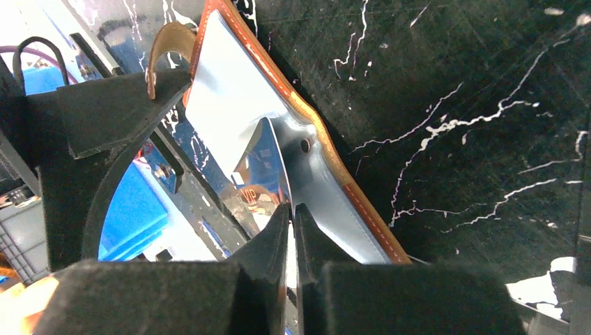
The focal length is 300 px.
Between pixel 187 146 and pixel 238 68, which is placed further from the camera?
pixel 187 146

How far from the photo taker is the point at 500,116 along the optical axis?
0.259 ft

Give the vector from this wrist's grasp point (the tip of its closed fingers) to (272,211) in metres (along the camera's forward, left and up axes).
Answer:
(0.031, 0.012, -0.005)

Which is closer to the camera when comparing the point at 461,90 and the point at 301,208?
the point at 461,90

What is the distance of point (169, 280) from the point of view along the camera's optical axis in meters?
0.032

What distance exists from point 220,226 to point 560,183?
0.940ft

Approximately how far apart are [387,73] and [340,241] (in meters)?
0.081

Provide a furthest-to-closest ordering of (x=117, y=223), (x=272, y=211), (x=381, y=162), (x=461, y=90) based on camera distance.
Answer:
(x=117, y=223)
(x=272, y=211)
(x=381, y=162)
(x=461, y=90)

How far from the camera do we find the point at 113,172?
0.137m

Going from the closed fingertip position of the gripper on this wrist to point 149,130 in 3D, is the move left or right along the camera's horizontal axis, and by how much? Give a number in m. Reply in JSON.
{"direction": "left", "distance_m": 0.073}

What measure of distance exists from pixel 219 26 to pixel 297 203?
8.8 centimetres

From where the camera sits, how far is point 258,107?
0.140m

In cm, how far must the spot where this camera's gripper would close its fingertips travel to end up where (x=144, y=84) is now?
10.6

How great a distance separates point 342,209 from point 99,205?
10.6cm

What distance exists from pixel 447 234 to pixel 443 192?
0.73 inches

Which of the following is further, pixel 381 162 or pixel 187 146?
pixel 187 146

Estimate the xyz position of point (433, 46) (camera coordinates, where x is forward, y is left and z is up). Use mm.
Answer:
(82, -37, 34)

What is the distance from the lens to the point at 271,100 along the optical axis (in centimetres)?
13.1

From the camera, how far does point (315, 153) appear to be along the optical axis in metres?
0.130

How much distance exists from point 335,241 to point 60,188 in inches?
4.78

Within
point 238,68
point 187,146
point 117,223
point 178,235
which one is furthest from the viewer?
point 178,235

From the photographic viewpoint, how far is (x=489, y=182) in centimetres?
9.0

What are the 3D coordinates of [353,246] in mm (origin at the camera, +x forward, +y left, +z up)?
(139, -27, -35)

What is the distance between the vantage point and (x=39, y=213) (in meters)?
1.799

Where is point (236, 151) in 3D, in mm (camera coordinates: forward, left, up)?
(175, 34, 11)

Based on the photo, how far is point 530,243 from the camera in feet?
0.297

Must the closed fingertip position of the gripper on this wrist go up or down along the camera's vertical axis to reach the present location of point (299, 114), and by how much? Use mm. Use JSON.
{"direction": "up", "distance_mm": 43}
